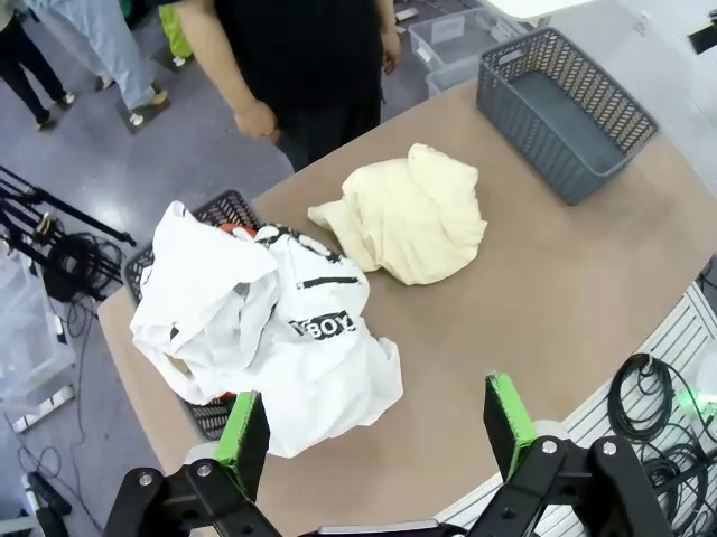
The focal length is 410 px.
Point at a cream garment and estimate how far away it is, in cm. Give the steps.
Position in the image: (407, 218)
Opposite edges: (369, 166), (456, 270)
Apparent size = √((456 − 369)² + (270 − 166)²) = 136 px
Actual size ≈ 21.0 cm
Distance from the camera = focal length × actual size ÷ apparent size = 410 × 21.0 ÷ 136 = 63.3 cm
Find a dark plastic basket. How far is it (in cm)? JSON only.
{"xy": [578, 128], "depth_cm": 68.8}
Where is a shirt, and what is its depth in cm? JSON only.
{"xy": [307, 55], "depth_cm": 71.8}
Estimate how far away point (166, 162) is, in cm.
181.7
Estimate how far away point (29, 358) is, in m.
1.516
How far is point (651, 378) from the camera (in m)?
0.653
